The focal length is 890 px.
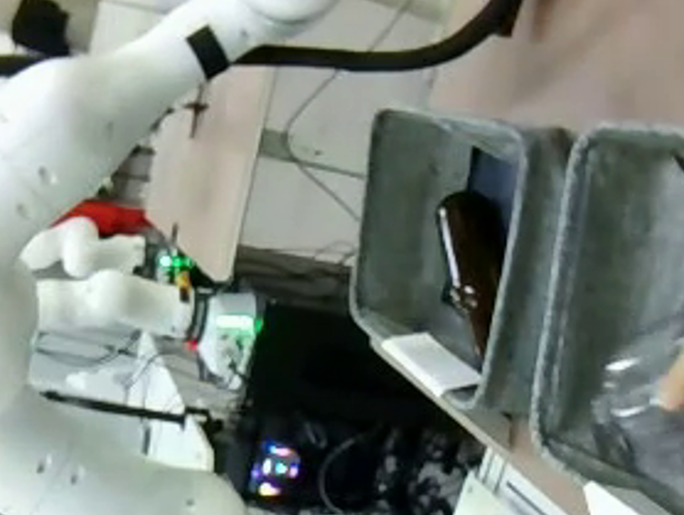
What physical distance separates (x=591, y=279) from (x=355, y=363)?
4.974ft

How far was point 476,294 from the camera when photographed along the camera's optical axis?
0.801 metres

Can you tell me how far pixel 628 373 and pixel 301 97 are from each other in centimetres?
143.6

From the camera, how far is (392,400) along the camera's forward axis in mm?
2149

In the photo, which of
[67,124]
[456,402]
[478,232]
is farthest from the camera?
[478,232]

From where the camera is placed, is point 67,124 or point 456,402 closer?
point 67,124

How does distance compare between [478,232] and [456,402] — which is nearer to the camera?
[456,402]

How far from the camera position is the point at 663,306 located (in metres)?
0.592

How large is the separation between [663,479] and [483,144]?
1.283ft

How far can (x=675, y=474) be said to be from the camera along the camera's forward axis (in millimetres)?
555

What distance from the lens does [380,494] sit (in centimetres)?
260.2

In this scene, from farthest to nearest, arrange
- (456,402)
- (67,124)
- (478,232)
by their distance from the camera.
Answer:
(478,232) > (456,402) > (67,124)

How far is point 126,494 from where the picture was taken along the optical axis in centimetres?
73.7

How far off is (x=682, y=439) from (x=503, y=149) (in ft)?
1.115

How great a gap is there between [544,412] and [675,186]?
7.02 inches

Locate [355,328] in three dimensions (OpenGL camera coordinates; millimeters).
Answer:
(32, -163, -2052)

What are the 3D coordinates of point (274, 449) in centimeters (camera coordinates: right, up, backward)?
(-19.3, -55.0, -252.6)

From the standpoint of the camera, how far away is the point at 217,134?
2077mm

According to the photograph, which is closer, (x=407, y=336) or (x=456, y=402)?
(x=456, y=402)

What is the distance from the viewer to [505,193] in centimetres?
84.0

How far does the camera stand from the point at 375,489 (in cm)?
260.3

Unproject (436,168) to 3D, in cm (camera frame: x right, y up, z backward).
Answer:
(9.5, 9.0, -89.5)

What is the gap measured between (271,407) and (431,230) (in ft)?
4.070
